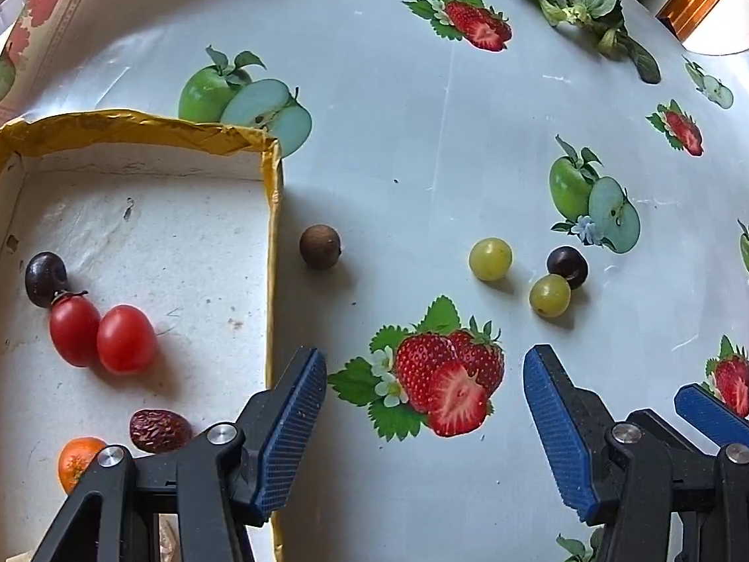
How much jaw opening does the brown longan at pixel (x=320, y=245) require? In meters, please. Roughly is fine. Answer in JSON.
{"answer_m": 0.02}

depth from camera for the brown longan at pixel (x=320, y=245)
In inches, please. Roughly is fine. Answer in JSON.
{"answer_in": 8}

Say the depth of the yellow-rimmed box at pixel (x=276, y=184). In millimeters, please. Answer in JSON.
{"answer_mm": 176}

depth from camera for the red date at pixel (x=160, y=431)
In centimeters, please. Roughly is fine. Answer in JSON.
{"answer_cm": 13}

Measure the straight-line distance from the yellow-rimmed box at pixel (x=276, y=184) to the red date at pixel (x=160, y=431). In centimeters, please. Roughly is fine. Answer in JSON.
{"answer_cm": 12}

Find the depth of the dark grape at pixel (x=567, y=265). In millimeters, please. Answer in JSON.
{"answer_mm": 233}

